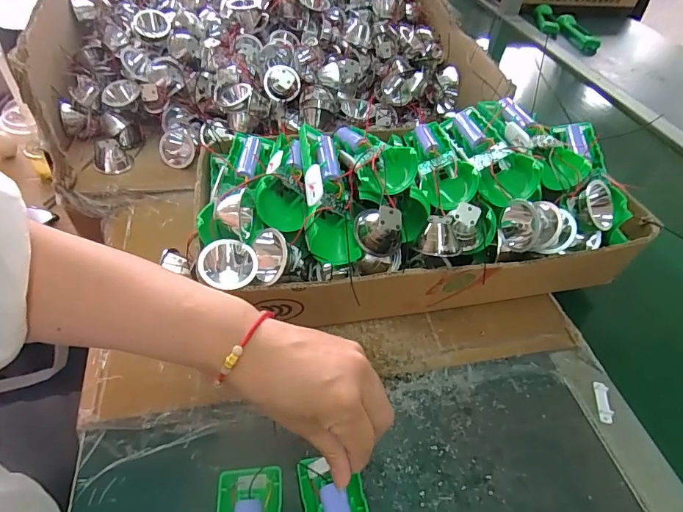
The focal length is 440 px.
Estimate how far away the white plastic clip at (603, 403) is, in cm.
37.0
